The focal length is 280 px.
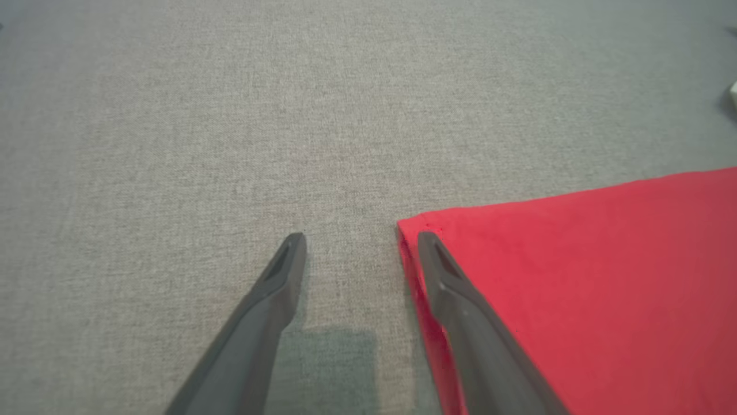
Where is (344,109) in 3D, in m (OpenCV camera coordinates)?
(-0.012, -0.051, 0.157)

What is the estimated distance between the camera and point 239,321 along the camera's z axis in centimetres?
6.8

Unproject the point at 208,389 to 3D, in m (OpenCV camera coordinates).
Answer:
(-0.030, 0.036, 0.054)

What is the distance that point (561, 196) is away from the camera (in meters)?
0.14

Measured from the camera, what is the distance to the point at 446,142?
0.15m

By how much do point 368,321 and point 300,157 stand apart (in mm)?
82

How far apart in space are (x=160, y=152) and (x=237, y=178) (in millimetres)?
44

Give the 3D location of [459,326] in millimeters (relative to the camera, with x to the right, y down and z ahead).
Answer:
(23, 31, 71)

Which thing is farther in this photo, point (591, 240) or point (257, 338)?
point (591, 240)

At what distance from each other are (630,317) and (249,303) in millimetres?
147

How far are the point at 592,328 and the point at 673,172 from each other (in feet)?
0.40

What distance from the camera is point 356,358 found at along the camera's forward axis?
0.10 meters

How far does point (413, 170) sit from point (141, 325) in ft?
0.42

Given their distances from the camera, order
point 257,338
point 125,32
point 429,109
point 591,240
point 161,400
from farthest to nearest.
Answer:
1. point 125,32
2. point 429,109
3. point 591,240
4. point 161,400
5. point 257,338

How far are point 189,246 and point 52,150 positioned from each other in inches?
3.97

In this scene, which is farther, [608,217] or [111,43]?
[111,43]

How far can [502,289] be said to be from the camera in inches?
4.55

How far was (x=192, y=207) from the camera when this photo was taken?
125 mm

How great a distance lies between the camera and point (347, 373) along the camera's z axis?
0.336 ft

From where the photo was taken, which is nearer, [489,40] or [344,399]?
[344,399]

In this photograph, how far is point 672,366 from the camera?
106 millimetres

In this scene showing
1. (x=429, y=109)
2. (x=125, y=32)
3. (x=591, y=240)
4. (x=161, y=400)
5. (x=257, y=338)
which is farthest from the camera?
(x=125, y=32)

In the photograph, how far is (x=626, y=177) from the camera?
0.15 metres
